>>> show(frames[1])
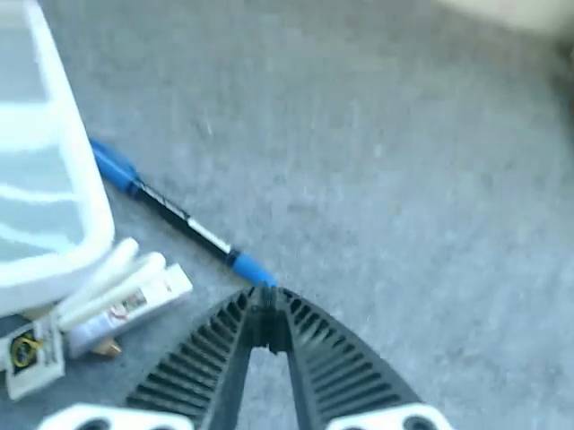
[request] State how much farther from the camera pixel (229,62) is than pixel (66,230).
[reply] 9.2 cm
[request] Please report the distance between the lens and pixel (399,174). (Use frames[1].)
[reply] 30.3 cm
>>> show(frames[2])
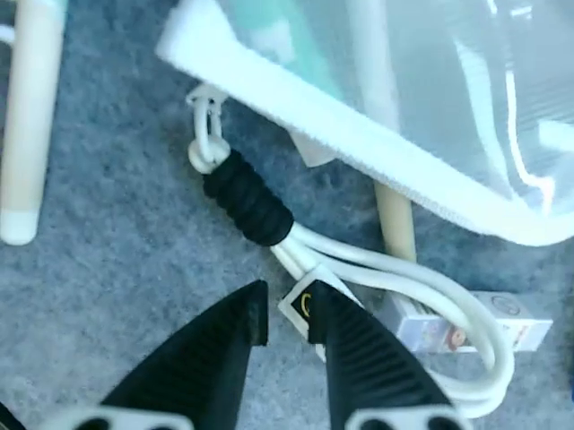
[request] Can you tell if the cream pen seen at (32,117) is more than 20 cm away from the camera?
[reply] no
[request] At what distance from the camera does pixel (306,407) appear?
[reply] 17.5 cm
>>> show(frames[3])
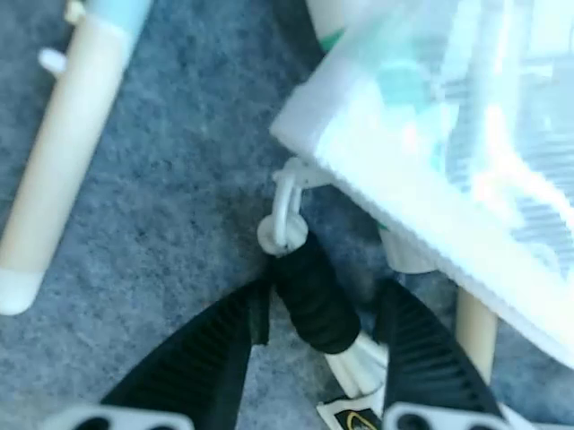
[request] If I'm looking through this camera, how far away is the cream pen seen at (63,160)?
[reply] 9.6 cm
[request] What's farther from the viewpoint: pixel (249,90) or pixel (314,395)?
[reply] pixel (314,395)
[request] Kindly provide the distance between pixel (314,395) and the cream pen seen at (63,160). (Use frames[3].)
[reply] 9.8 cm
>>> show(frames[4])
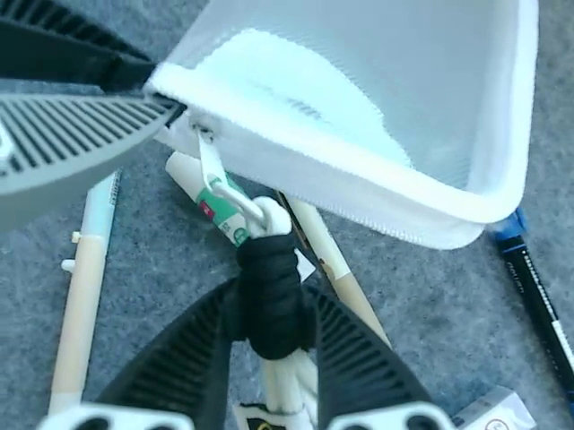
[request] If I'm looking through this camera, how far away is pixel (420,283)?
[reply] 19.1 cm
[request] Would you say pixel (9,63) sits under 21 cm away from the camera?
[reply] yes
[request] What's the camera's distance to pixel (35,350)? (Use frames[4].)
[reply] 17.4 cm
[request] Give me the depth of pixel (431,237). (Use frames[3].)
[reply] 7.0 cm
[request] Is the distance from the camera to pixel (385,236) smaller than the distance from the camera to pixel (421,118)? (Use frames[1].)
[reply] yes
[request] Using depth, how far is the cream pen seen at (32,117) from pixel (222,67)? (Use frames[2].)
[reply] 7.5 cm
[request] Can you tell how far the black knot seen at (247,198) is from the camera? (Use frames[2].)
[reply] 12.8 cm
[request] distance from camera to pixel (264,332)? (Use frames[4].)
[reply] 11.0 cm
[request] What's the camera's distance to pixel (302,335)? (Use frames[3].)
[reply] 11.2 cm
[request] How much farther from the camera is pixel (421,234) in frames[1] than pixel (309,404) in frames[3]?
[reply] 15.3 cm
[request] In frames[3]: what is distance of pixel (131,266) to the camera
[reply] 11.3 cm
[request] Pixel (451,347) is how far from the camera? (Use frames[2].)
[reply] 14.6 cm
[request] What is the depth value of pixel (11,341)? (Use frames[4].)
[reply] 17.4 cm
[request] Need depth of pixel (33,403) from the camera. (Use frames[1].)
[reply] 18.0 cm
